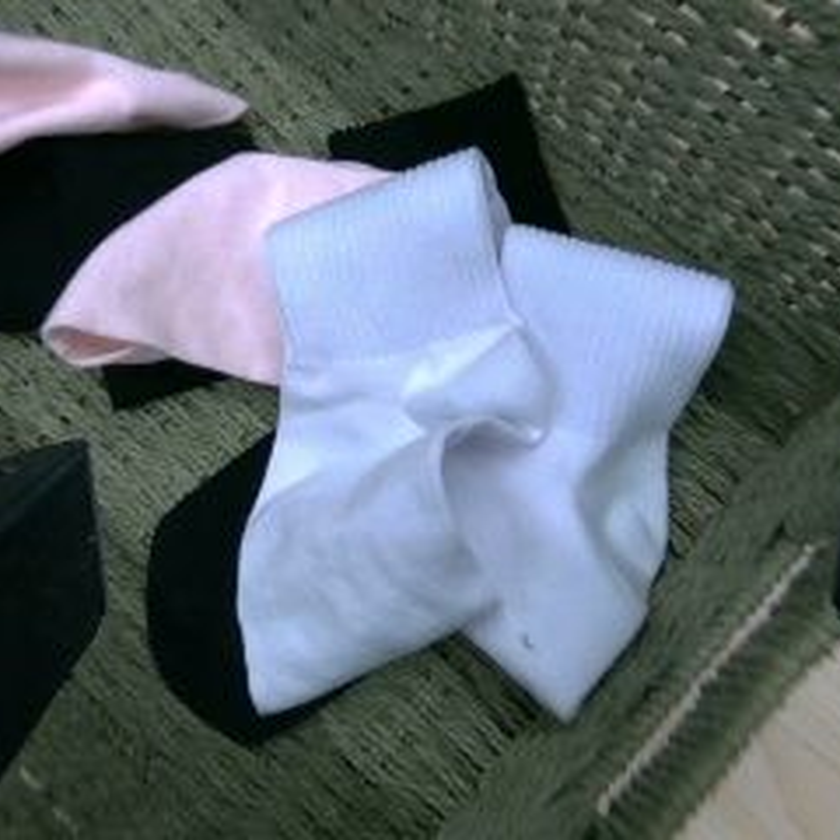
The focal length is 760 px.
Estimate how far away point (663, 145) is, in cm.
24.2
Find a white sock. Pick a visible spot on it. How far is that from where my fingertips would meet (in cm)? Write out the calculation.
Where the fingertips would meet: at (461, 464), depth ≈ 11.2 cm
White sock: at (411, 365), depth ≈ 23.6 cm
Ahead = object depth - fingertip depth = 23.6 - 11.2 = 12.4 cm
Right of the fingertips ≈ -0.6 cm
Down from the fingertips ≈ -2.3 cm
Straight-line distance = √(ahead² + right² + down²) = √(12.4² + (-0.6)² + (-2.3)²) = 12.6 cm
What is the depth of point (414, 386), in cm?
23.5
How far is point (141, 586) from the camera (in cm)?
24.9
